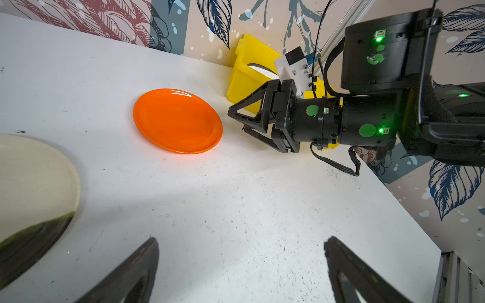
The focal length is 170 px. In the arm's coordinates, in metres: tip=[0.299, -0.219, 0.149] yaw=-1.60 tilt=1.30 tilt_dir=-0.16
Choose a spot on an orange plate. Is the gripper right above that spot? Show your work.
Orange plate: at (177, 121)
Where the gripper would land: (185, 287)
Offset right in the picture ≈ -0.071 m
Offset up in the picture ≈ 0.226 m
Picture right, in the arm's axes = (cos(yaw), sin(yaw)) = (cos(-1.60), sin(-1.60)) = (-0.029, -1.000)
Picture up, in the arm's axes = (-sin(yaw), cos(yaw)) = (1.000, -0.029)
Move = offset right · picture right + offset up · picture up = -0.071 · (-0.029, -1.000) + 0.226 · (1.000, -0.029) = (0.228, 0.064) m
New position = tip + move = (0.299, -0.219) + (0.228, 0.064) = (0.527, -0.155) m
Length of the move = √(0.228² + 0.064²) = 0.237 m
Lined up (within 0.02 m)? 0.237 ≥ 0.02, so no
